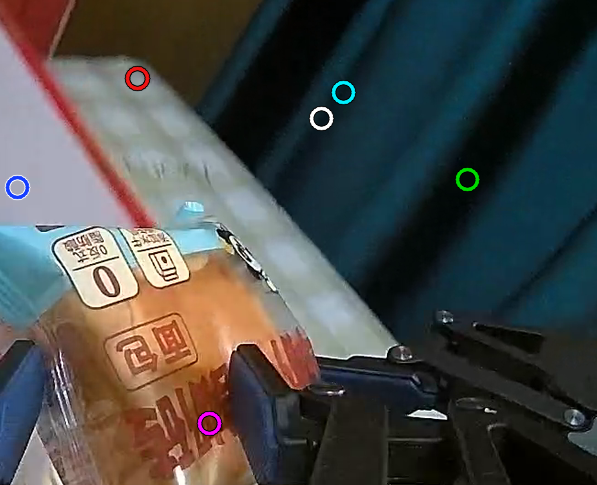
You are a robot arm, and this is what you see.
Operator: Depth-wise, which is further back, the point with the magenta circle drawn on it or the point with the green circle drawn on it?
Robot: The point with the green circle drawn on it is the more distant one.
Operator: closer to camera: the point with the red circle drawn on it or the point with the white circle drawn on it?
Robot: The nearer one is the point with the red circle drawn on it.
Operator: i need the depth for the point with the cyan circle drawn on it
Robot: 0.777 m, roughly.
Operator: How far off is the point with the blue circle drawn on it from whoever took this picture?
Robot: Somewhere near 0.320 m.
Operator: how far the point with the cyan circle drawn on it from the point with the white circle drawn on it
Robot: 0.045 m or so.
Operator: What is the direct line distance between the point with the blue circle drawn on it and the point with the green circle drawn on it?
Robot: About 0.467 m.
